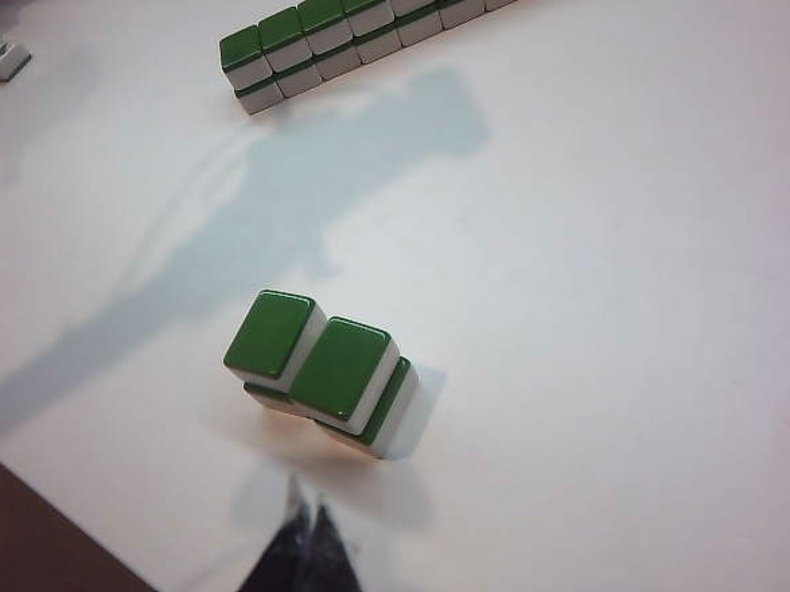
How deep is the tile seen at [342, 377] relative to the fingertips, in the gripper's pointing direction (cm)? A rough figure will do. 14 cm
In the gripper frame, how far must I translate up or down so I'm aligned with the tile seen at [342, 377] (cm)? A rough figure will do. down: 9 cm
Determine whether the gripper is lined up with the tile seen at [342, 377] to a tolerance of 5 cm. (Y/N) N
